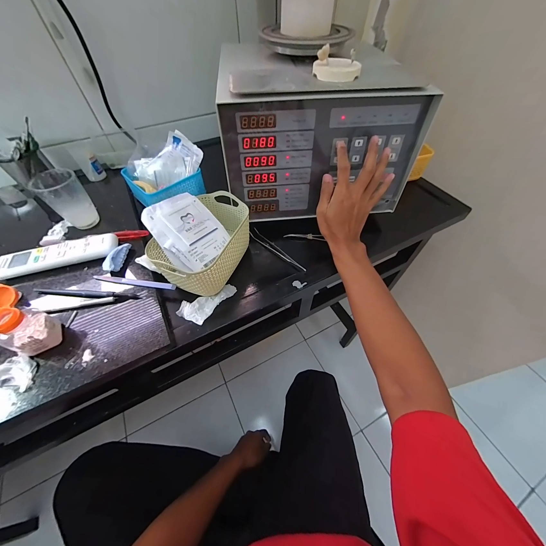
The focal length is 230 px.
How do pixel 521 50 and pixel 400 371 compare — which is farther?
pixel 521 50

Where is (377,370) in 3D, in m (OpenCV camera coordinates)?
(0.142, 0.132, 0.314)

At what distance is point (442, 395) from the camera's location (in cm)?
27.1

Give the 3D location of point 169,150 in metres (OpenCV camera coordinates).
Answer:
(-0.222, -0.264, 0.497)

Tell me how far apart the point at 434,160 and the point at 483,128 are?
0.438 ft

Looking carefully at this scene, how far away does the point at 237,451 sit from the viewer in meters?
0.54

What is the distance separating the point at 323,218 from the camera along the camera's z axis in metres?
0.40

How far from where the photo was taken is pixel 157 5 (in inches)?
20.56

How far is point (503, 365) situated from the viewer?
706 mm

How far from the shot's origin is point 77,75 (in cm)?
51.1

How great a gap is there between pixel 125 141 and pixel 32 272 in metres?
0.46

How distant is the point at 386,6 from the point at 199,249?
79.5 cm

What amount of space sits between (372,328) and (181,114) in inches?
29.45

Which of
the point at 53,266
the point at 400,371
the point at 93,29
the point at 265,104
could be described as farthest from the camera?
the point at 93,29

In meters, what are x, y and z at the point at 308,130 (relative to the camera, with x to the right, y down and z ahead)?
(0.056, -0.223, 0.360)

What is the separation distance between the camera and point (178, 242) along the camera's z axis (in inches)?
14.29

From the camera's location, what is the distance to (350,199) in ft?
1.23

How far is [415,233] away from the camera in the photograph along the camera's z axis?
0.48 m

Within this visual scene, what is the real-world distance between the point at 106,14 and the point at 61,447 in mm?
1402

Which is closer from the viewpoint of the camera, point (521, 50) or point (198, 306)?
point (198, 306)

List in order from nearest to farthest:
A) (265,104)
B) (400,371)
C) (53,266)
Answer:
(400,371)
(265,104)
(53,266)

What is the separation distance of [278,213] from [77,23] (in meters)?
0.55

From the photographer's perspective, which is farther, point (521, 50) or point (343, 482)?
point (521, 50)
